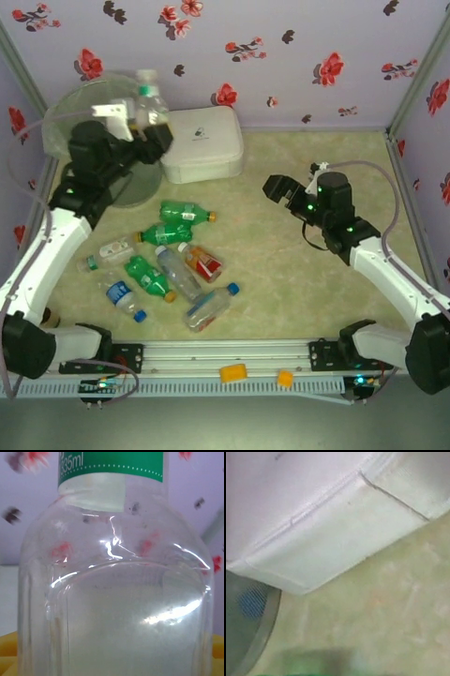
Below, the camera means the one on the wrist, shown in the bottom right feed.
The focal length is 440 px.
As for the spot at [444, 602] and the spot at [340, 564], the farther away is the spot at [340, 564].
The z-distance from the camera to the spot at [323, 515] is 14.2 inches.
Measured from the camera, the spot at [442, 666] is 12.8 inches away.
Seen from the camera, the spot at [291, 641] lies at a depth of 18.7 inches.
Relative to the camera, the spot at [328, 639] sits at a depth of 16.9 inches.
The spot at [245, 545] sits 16.6 inches from the camera.
